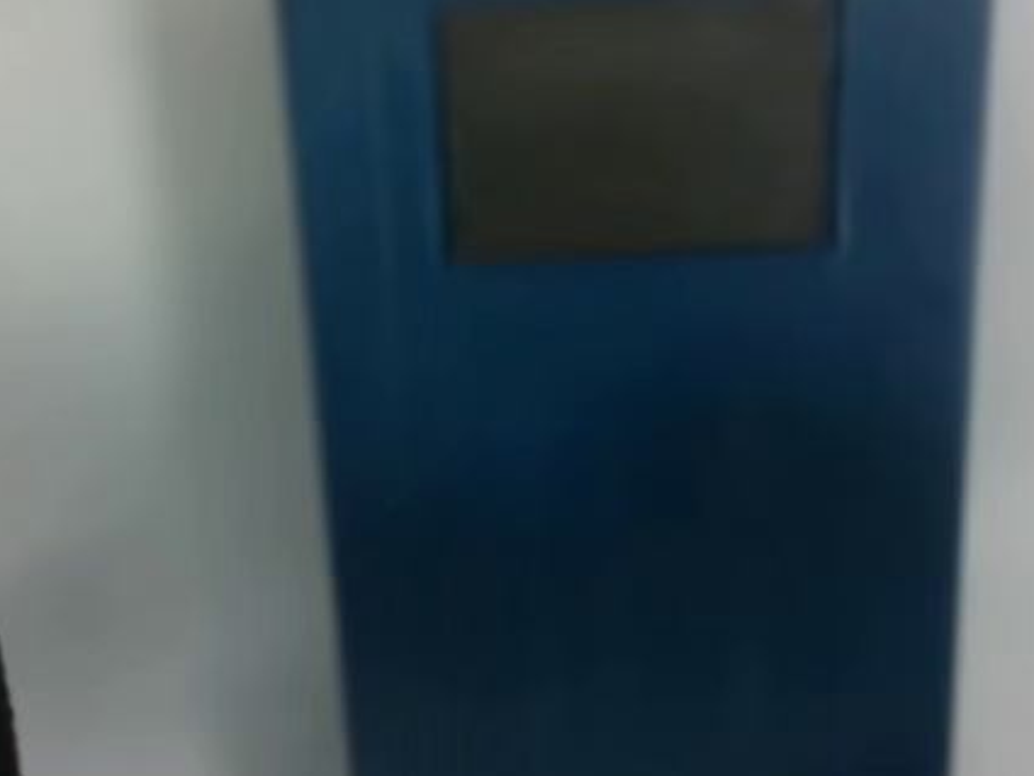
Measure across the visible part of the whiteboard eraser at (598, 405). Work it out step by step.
True size ≈ 5.4 cm
Edge pixels: (317, 405), (969, 405)
Size in pixels = 969 - 317 = 652 px
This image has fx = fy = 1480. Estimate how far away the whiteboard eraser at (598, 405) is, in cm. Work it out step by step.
Depth = focal length · true size / size in pixels = 1480 · 5.4 / 652 = 12.3 cm
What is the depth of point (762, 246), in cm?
11.9
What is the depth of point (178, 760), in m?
0.154
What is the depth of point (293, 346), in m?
0.144
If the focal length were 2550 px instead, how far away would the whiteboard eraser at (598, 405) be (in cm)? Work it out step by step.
Depth = focal length · true size / size in pixels = 2550 · 5.4 / 652 = 21.1 cm
